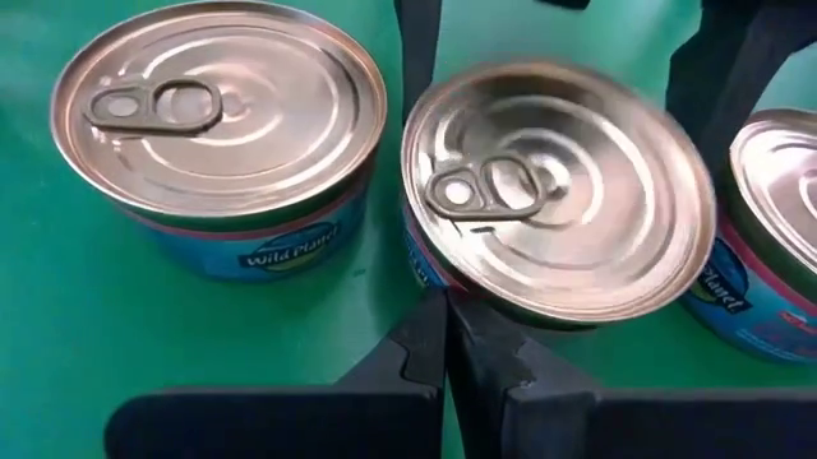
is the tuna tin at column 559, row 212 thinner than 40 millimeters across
no

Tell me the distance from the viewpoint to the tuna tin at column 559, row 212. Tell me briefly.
Roughly 104 millimeters.

